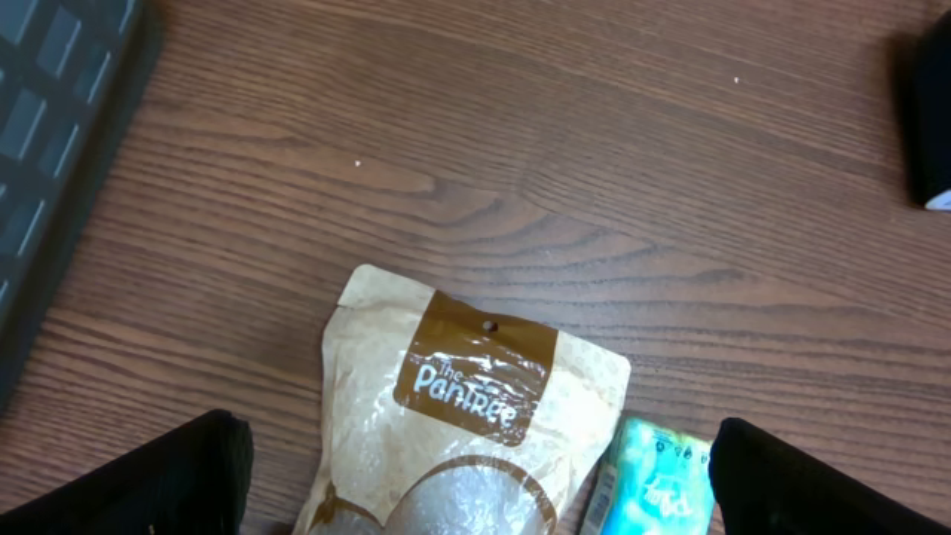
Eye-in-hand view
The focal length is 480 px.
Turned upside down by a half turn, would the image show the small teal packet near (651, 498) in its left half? Yes
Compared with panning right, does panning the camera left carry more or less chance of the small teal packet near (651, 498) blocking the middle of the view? Less
